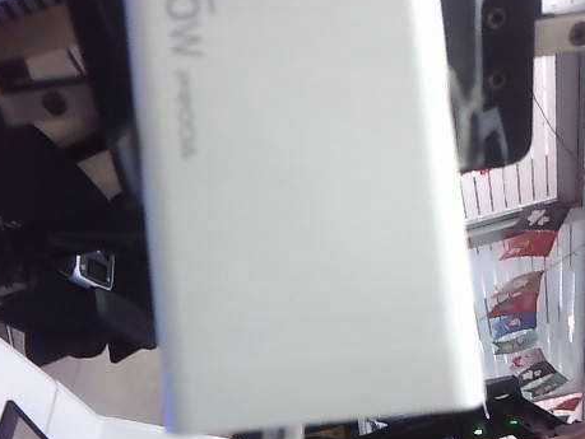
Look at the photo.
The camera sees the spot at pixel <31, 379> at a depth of 27.6 inches.
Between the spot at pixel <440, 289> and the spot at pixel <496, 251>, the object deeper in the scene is the spot at pixel <496, 251>.
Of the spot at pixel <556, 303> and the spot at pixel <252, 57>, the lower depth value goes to the spot at pixel <252, 57>.
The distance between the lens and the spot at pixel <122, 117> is 5.9 inches.
